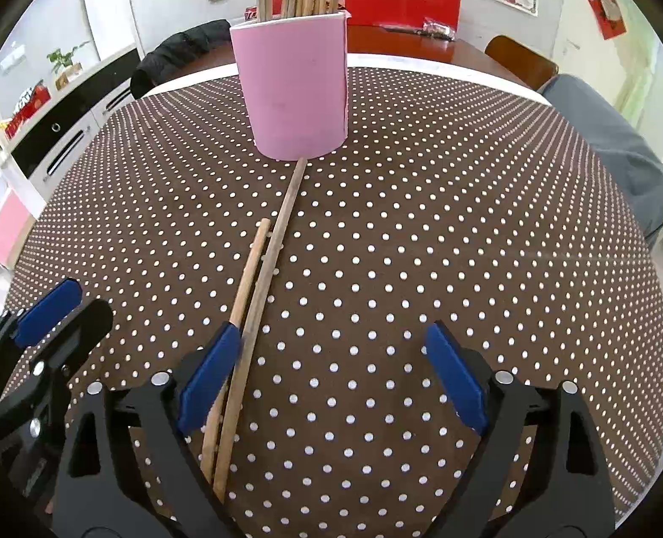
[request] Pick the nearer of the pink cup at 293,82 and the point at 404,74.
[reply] The pink cup at 293,82
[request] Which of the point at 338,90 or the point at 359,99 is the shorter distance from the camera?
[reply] The point at 338,90
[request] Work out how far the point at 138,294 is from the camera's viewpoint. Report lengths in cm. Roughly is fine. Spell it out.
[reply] Thirteen centimetres
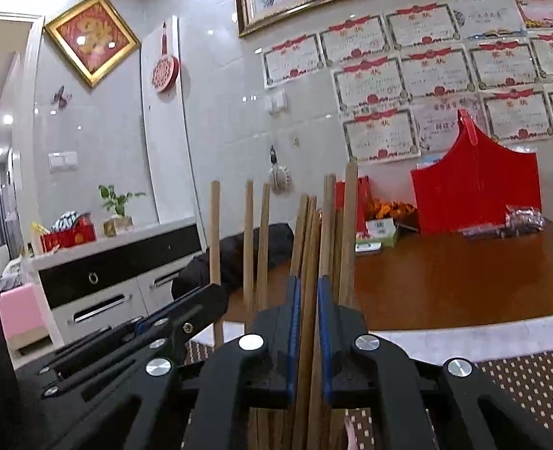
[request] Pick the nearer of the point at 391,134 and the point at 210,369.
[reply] The point at 210,369
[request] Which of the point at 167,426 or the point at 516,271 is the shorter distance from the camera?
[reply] The point at 167,426
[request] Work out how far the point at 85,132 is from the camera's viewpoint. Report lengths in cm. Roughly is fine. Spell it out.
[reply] One hundred thirty centimetres
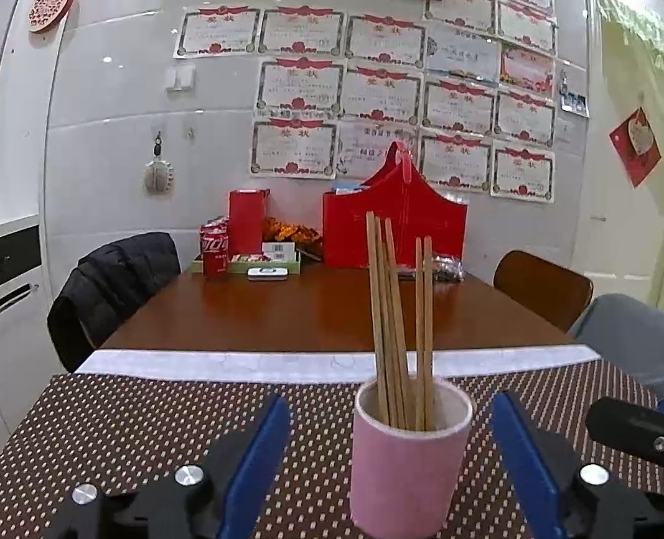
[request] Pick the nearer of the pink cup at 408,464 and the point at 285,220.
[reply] The pink cup at 408,464
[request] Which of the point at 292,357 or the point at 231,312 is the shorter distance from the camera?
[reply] The point at 292,357
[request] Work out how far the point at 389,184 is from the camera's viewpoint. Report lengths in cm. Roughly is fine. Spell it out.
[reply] One hundred three centimetres
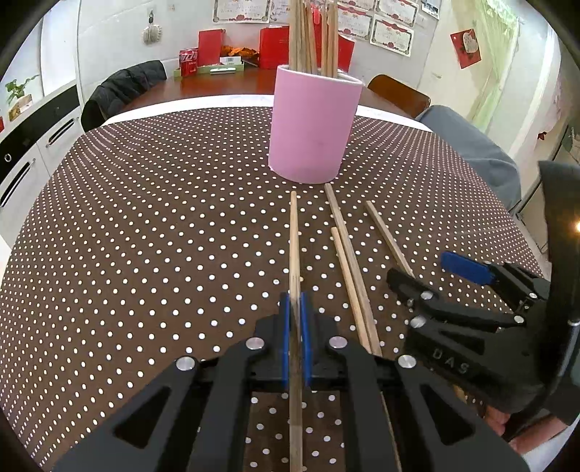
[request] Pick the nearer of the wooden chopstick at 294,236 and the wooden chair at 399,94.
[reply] The wooden chopstick
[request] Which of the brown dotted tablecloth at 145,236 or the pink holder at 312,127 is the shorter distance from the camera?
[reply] The brown dotted tablecloth
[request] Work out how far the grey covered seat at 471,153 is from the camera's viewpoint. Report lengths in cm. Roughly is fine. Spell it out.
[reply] Forty-three centimetres
